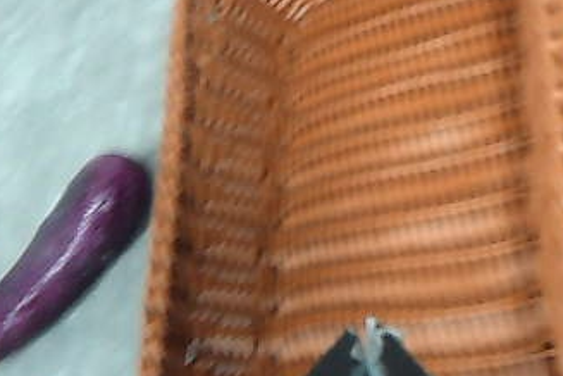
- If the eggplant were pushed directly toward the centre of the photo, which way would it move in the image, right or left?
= right
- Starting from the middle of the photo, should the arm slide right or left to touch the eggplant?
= left
